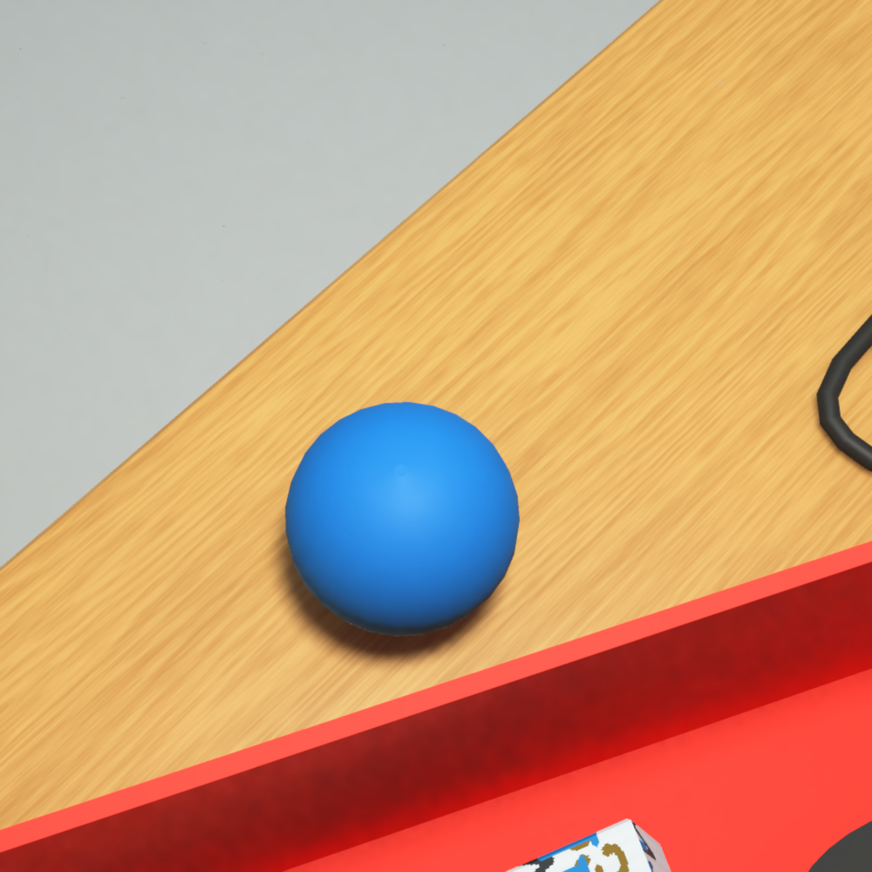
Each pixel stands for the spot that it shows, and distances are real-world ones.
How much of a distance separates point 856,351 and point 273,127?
1026 mm

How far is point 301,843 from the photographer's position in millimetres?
411

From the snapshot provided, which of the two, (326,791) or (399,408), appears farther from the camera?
(399,408)

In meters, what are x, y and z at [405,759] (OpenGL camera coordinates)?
(-0.007, -0.076, -0.367)

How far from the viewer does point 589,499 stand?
0.486 meters

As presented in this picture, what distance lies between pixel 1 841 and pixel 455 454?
0.522 ft

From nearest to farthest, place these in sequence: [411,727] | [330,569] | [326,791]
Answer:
[411,727] → [326,791] → [330,569]

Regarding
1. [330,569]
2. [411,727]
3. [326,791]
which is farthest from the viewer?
[330,569]

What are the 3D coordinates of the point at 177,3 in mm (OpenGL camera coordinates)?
(-250, 418, -1515)

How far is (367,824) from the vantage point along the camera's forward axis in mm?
417

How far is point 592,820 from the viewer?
441 millimetres

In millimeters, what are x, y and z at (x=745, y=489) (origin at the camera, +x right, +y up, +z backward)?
(97, -17, -488)

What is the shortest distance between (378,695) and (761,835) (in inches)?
4.55

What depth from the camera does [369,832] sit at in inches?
16.81

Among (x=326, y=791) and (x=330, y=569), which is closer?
(x=326, y=791)

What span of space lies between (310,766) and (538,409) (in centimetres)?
18.5

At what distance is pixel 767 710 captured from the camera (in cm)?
45.5

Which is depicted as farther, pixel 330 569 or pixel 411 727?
pixel 330 569

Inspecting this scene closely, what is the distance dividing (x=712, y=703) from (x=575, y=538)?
7.5 centimetres

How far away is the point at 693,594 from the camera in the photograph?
47.3cm

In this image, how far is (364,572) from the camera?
0.418 metres

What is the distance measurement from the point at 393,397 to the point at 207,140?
100.0cm

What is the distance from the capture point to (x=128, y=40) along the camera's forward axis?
1.495m
